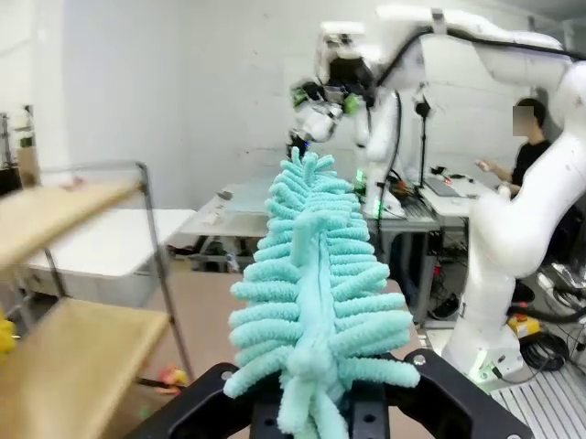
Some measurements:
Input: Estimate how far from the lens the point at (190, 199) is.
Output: It's roughly 10.9ft from the lens.
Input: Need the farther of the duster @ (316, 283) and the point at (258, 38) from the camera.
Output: The point at (258, 38) sits farther back.
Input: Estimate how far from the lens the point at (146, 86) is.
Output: The camera is 7.1ft from the point at (146, 86).
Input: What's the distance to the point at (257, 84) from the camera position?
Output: About 9.7ft from the camera.
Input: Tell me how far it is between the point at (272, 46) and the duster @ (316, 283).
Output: Approximately 10.8ft.
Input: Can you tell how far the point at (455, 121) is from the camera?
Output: About 9.6ft from the camera.
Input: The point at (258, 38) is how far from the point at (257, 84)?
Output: They're about 1.5ft apart.
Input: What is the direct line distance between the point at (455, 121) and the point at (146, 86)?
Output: About 9.3ft apart.
